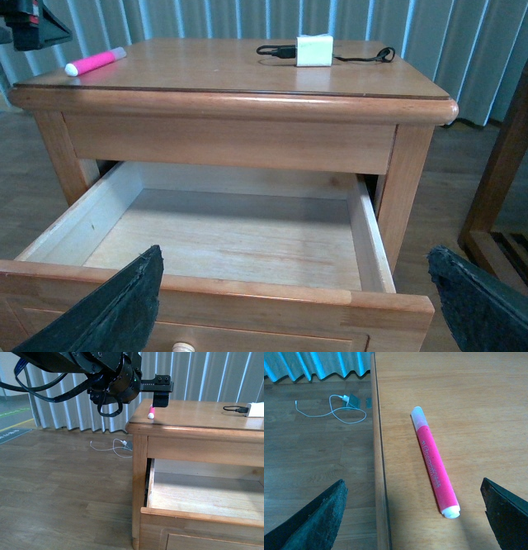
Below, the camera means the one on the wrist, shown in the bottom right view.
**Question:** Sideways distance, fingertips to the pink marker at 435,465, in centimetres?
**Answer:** 2.7cm right.

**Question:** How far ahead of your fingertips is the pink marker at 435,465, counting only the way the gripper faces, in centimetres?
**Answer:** It's 5.1cm.

